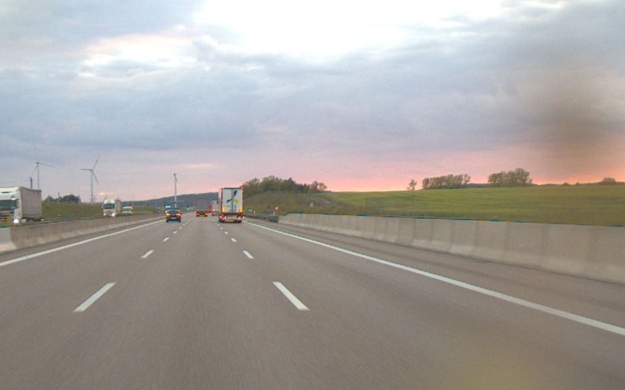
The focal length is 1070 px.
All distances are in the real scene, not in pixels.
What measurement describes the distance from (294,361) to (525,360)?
241cm

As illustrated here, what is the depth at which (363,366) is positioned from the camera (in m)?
10.8

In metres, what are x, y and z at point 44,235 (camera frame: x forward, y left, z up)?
(45.39, 11.54, -1.66)

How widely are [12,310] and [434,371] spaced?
833 centimetres

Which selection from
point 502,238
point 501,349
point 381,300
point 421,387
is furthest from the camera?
point 502,238

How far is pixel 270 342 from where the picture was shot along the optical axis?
12.7 m

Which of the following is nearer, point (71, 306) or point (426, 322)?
point (426, 322)

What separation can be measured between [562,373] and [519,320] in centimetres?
518

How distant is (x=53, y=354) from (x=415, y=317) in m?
6.11

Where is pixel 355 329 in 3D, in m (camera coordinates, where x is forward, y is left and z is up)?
(14.17, -0.56, -1.69)

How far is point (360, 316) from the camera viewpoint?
52.3 ft

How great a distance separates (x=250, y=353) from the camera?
38.6 ft

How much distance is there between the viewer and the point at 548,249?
2895 cm

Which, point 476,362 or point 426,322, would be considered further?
point 426,322

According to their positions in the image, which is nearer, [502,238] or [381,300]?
[381,300]

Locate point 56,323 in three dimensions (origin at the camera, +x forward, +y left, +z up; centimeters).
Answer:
(1457, 355, -170)

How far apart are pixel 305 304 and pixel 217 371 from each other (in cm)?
772

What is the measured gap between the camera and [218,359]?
1124 cm

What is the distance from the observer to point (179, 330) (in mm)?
13828

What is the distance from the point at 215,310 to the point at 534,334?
5132mm

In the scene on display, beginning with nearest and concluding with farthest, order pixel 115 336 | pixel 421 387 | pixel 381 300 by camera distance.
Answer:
pixel 421 387 → pixel 115 336 → pixel 381 300

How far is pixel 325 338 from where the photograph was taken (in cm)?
1308

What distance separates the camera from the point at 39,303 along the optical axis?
58.0 feet
